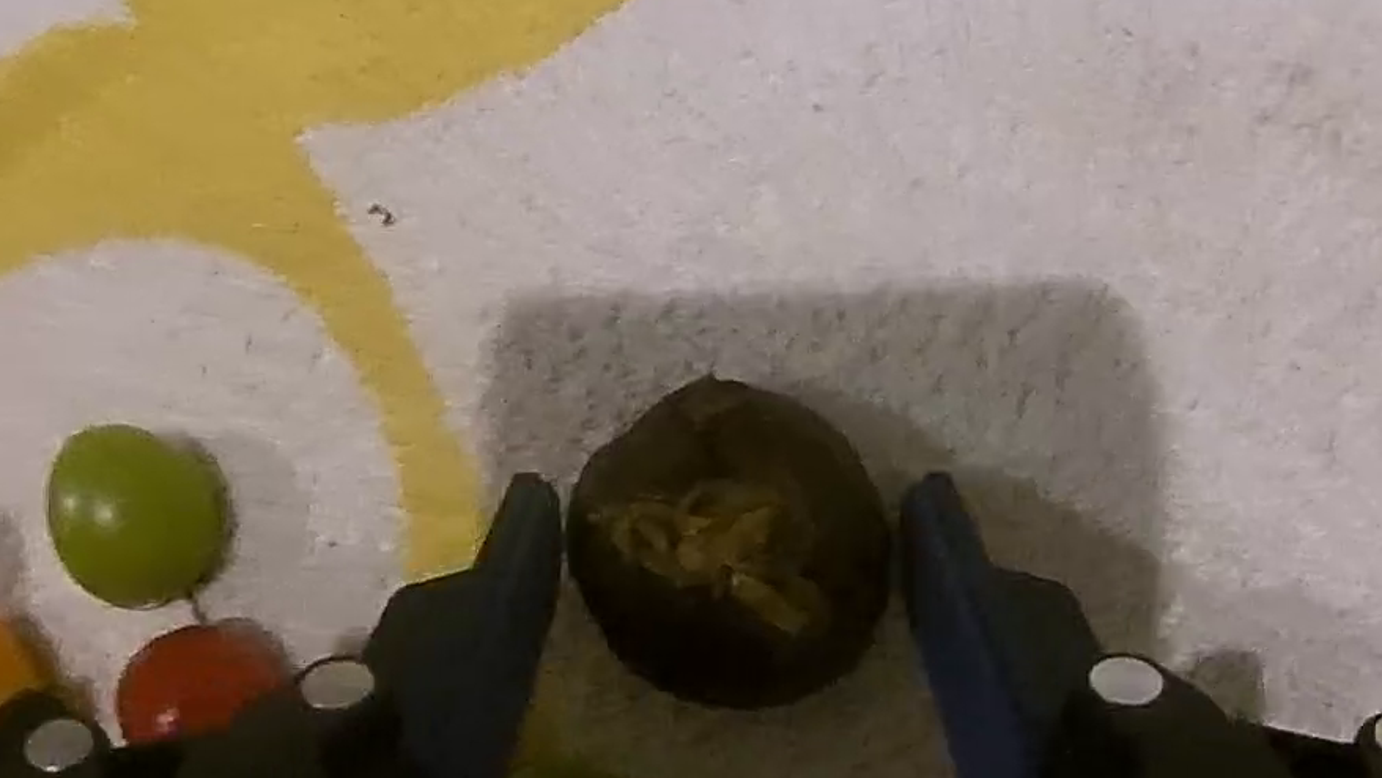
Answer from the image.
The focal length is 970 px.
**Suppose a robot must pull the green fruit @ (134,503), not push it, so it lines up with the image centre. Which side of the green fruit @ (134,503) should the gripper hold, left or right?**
Right

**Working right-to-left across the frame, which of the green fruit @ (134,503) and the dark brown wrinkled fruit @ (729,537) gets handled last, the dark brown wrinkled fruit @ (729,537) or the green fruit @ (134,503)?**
The green fruit

